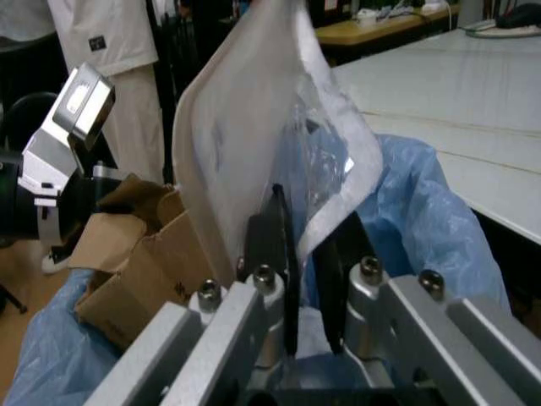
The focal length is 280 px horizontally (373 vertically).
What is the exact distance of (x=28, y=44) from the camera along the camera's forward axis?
1190 millimetres

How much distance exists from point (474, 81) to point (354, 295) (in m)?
0.50

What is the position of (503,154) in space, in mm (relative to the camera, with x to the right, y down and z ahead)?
(239, -38, 269)

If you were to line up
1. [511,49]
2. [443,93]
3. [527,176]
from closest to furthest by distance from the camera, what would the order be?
1. [527,176]
2. [443,93]
3. [511,49]

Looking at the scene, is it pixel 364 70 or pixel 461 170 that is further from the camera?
pixel 364 70

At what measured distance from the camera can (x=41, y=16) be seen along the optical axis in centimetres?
119.5

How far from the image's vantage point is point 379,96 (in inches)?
18.27

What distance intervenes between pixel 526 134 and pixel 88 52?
1125 mm

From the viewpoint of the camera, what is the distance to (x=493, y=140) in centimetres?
29.3

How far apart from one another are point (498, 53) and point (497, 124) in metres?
0.32

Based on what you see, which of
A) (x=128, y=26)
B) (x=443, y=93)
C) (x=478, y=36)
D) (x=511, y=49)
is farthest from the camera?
(x=128, y=26)

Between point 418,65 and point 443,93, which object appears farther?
point 418,65

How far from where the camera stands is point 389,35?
126.4 cm

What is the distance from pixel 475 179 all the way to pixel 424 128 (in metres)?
0.11

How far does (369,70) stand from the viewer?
1.957 feet

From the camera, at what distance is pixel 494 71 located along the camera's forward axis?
0.46m

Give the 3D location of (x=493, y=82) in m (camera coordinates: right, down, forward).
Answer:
(0.355, -0.143, 0.419)

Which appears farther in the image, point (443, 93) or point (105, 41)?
point (105, 41)

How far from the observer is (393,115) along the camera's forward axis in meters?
0.39

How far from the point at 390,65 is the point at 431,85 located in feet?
0.51

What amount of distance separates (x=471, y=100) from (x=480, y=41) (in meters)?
0.35

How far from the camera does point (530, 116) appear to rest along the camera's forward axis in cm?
31.8

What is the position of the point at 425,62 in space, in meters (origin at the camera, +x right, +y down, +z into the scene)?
(0.340, -0.227, 0.572)
